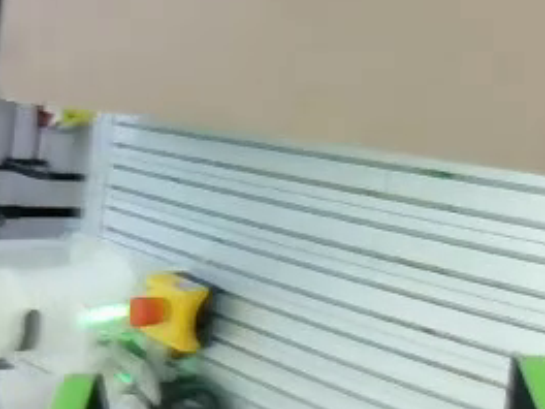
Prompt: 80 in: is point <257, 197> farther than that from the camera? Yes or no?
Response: No.

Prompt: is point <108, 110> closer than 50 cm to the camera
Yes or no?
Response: No.

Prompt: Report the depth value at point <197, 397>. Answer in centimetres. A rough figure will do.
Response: Roughly 90 cm.

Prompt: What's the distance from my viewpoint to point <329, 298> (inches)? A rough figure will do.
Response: Depth: 31 in.

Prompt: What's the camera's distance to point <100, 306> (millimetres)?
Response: The camera is 936 mm from point <100, 306>.

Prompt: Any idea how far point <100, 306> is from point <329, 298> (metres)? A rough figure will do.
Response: About 0.31 m, straight-line.

